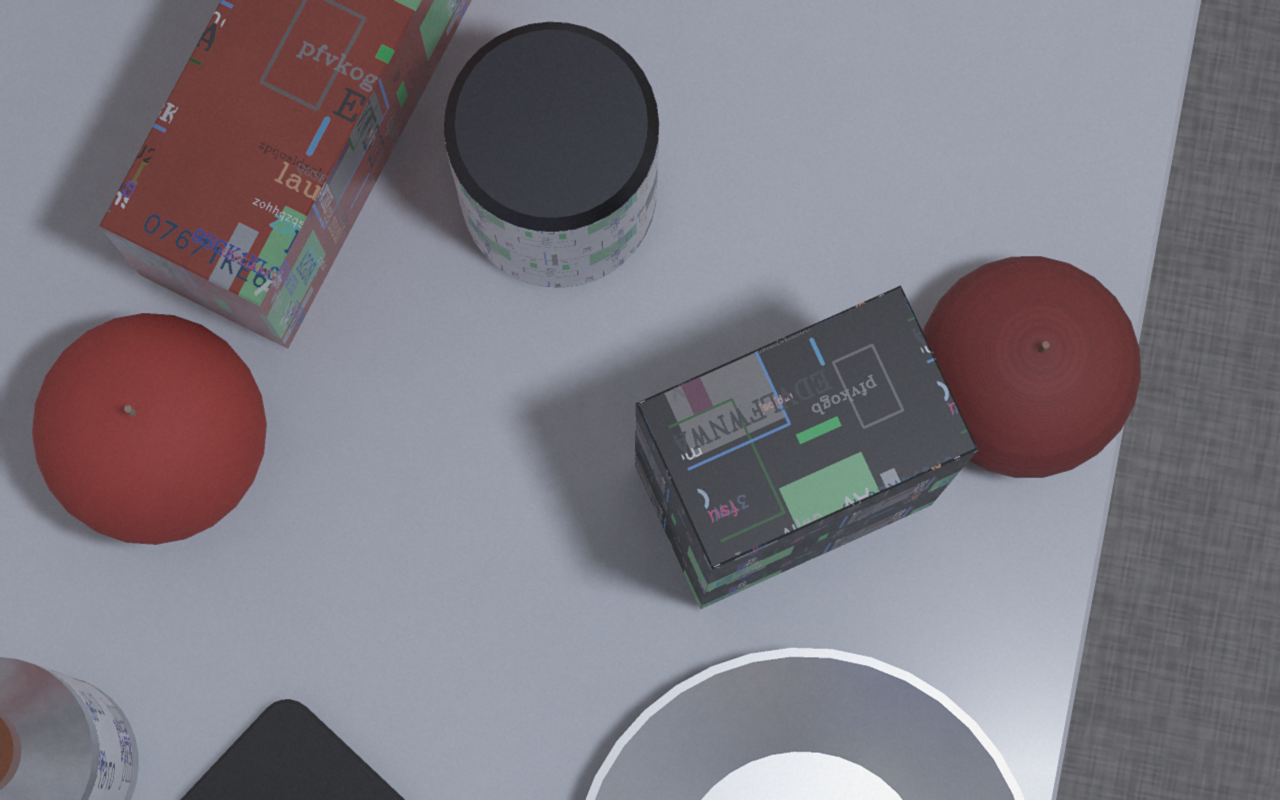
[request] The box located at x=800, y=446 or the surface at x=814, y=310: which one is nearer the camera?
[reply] box located at x=800, y=446
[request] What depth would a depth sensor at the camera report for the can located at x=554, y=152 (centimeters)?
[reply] 103.9
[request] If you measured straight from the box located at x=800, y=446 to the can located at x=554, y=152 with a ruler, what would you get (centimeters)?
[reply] 14.2
